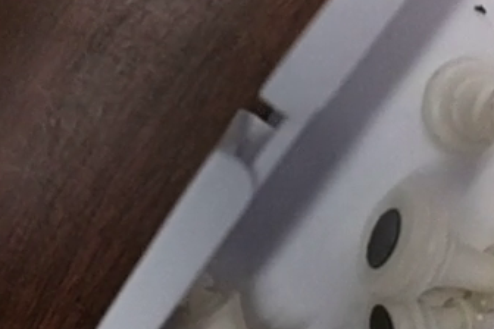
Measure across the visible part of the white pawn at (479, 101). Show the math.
Actual size ≈ 1.4 cm
Opposite edges: (471, 59), (488, 144)
Size in pixels = sqrt((488 - 471)^2 + (144 - 59)^2) = 87 px
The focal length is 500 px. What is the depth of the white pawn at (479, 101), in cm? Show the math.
Distance = focal length * actual size / size in pixels = 500 * 1.4 / 87 = 8.0 cm
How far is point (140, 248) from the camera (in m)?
0.09
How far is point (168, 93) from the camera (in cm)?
8.5
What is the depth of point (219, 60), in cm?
8.4
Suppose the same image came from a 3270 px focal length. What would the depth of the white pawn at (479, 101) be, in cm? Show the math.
Distance = focal length * actual size / size in pixels = 3270 * 1.4 / 87 = 52.6 cm
